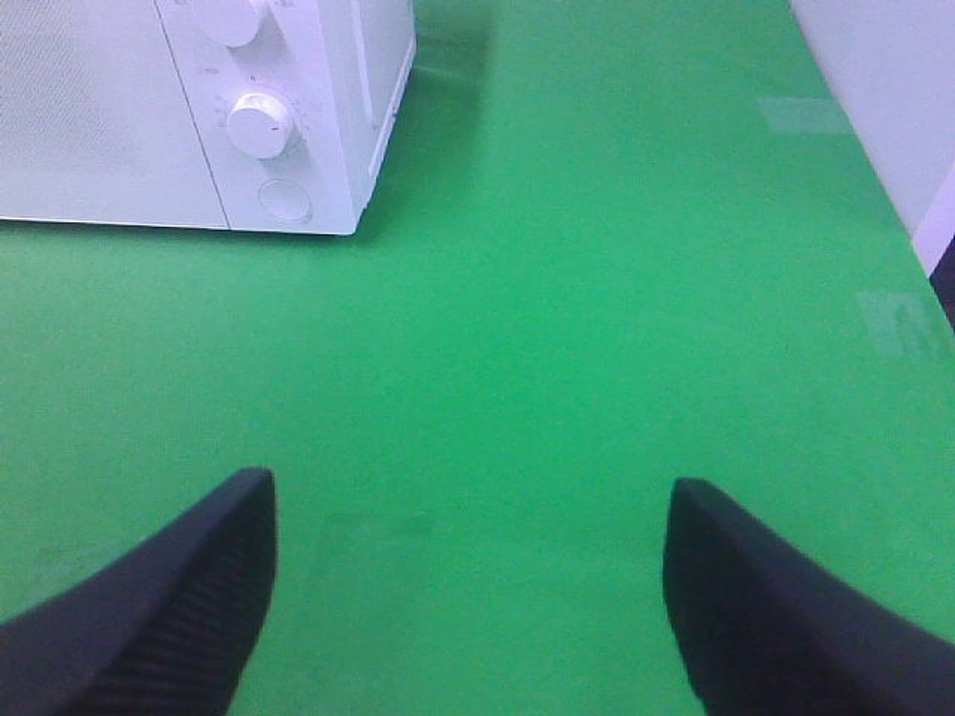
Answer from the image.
To pick up the round button located at [284, 197], how wide is it across (cm)? 3.4
Work out how far the round button located at [284, 197] is from the camera's viewpoint. I need it in cm. 50.5
